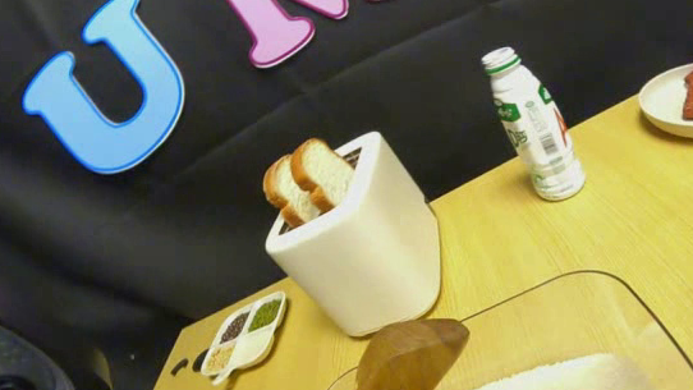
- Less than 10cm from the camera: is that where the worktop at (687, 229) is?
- No
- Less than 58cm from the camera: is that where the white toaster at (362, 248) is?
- Yes
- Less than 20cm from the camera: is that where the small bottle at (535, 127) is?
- No
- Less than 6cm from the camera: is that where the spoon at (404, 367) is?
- No
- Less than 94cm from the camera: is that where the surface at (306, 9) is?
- Yes
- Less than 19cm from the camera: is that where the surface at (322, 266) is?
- No
